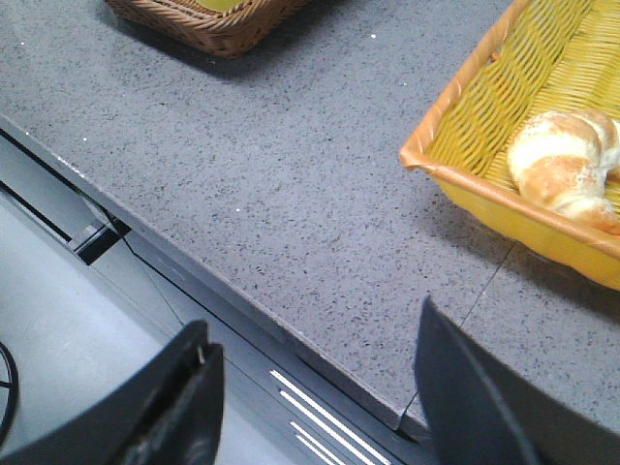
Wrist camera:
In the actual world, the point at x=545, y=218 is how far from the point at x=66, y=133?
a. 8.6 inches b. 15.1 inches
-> b.
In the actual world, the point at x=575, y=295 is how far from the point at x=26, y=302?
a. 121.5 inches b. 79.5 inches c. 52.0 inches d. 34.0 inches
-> c.
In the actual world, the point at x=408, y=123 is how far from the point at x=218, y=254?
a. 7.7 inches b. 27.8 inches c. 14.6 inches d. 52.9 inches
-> a.
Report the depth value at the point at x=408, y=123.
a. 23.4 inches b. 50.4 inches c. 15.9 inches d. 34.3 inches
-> c.
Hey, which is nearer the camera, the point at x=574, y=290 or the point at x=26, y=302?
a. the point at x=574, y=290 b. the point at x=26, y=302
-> a.
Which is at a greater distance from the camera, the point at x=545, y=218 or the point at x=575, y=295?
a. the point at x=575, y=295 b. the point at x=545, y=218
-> a.
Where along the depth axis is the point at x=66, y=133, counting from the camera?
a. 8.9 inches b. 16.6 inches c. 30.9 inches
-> b.
